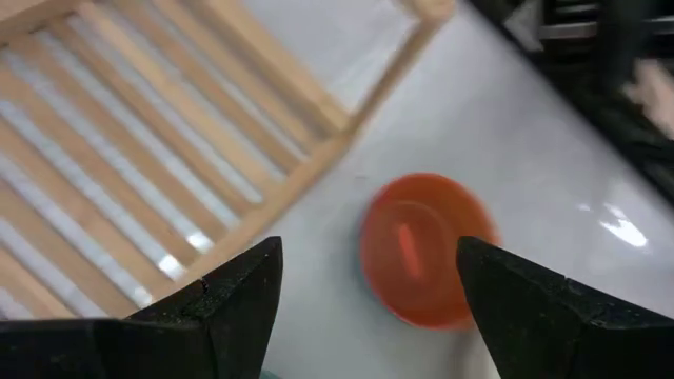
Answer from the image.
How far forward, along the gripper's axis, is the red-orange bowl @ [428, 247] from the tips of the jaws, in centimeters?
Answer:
Roughly 18 cm ahead of the tips.
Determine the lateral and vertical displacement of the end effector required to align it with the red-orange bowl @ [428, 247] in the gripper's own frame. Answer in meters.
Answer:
You'd move 0.07 m right and 0.10 m down.
